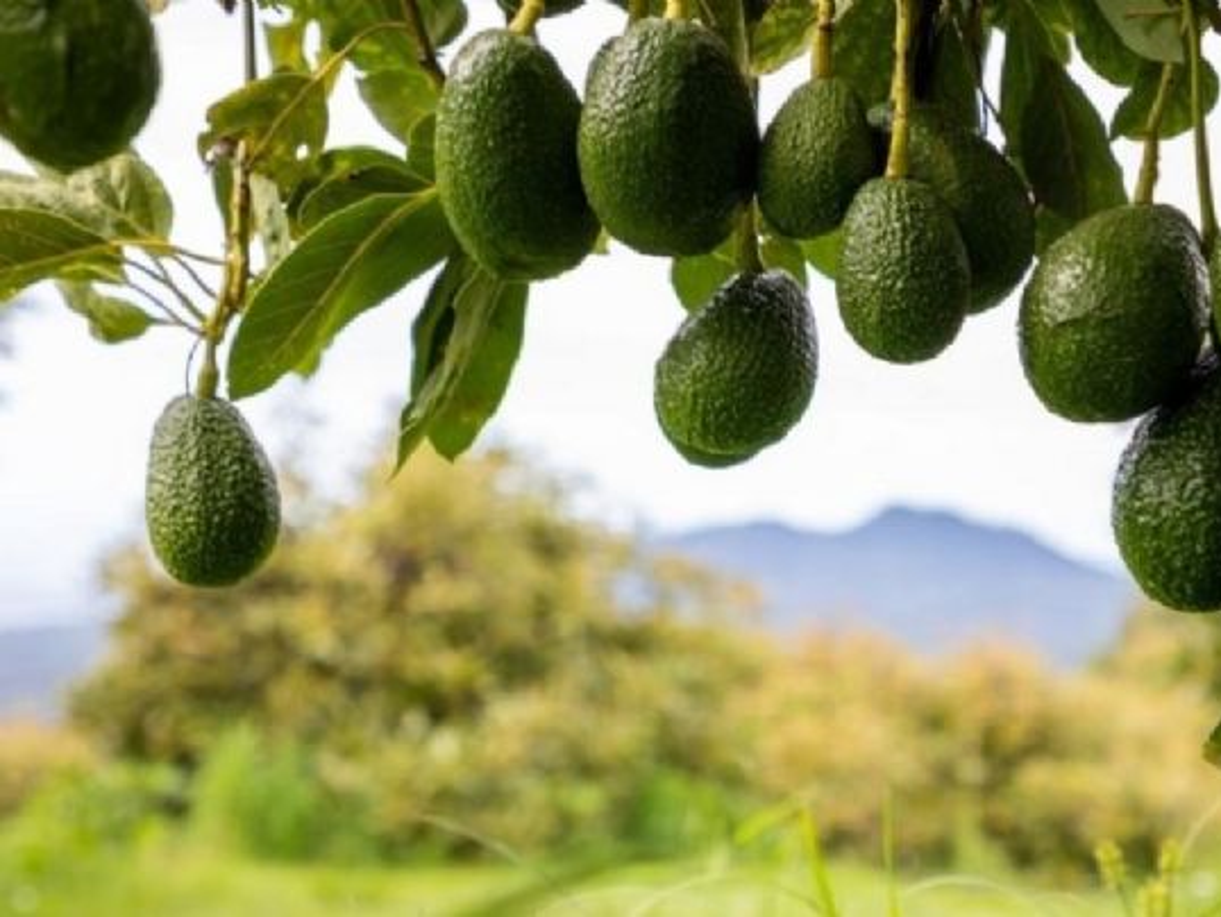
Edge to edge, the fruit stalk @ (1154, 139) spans 6 mm.
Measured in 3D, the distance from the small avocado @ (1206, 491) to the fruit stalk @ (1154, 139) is 147 mm.
